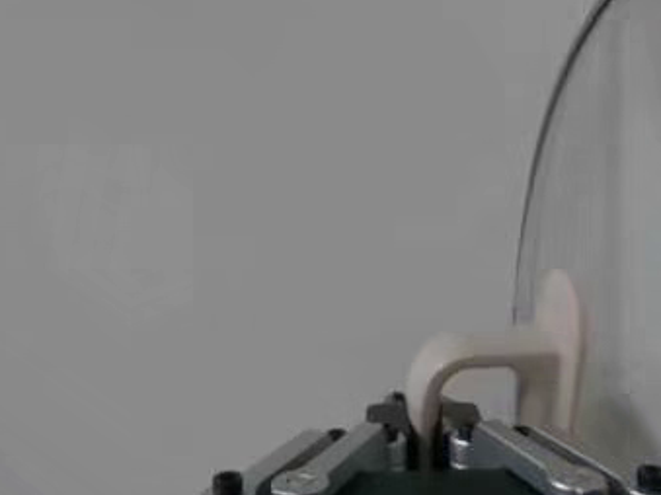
Please report the distance between the lens and the spot at (x=500, y=295). Use inches.
Answer: 23.1 in
Does the spot at (x=650, y=476) lie beyond 3 in of the camera? Answer yes or no.
Answer: Yes
How far back from the lens is the spot at (x=78, y=67)? Use inches.
Answer: 22.8 in
Estimate how far from the lens the spot at (x=609, y=147) is. Use inches.
Answer: 21.3 in
Length of the straight line joining the spot at (x=51, y=8) and the spot at (x=609, y=147)? Use inches.
Answer: 19.5 in
